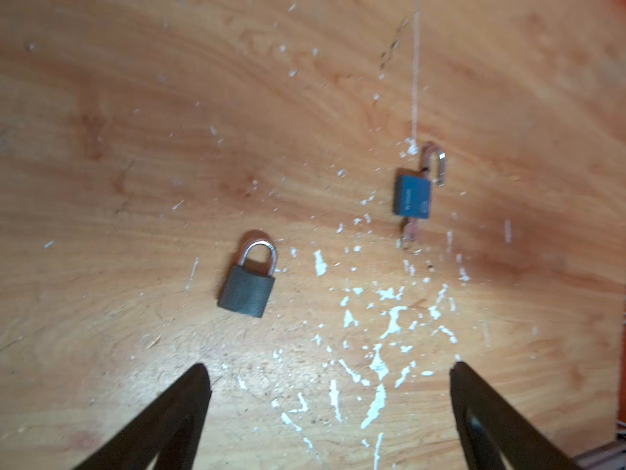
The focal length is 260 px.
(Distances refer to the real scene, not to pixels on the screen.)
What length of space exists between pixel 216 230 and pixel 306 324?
0.098 meters

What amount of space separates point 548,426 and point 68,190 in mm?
590

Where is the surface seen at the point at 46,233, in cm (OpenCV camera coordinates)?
(-14.8, -0.1, 15.6)

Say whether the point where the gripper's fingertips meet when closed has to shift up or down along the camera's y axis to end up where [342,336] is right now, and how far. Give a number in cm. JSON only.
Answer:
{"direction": "down", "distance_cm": 3.4}

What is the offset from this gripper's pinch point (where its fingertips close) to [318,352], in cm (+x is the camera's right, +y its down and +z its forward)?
(0.0, 4.3, 12.7)

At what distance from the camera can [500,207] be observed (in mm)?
307

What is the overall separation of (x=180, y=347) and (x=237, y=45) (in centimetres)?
20.1

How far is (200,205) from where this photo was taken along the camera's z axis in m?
0.185

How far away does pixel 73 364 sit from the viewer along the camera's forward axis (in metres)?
0.164

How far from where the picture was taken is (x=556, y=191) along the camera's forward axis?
1.163ft

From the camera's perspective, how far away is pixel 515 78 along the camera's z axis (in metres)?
0.310

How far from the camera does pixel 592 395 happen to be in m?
0.413

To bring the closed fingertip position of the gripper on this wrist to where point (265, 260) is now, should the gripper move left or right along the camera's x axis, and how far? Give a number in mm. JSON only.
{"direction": "left", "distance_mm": 40}

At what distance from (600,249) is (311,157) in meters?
0.527

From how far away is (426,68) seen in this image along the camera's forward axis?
25.4 cm

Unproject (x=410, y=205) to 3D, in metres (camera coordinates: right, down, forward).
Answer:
(0.090, -0.026, 0.236)

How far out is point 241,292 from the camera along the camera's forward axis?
0.186 m

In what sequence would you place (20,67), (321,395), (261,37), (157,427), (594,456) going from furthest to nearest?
(594,456) > (321,395) > (261,37) > (20,67) > (157,427)

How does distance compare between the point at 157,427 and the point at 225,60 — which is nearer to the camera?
the point at 157,427

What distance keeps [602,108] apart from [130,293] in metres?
0.674

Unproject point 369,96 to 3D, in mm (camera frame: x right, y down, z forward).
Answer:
(51, -117, 231)

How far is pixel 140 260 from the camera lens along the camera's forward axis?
0.173 metres

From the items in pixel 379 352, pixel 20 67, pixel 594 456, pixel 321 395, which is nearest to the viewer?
pixel 20 67

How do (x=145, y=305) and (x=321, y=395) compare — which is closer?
(x=145, y=305)

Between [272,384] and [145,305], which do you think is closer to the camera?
[145,305]

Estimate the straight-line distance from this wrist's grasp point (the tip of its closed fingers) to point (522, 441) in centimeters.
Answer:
5.7

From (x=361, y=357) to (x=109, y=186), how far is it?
224 millimetres
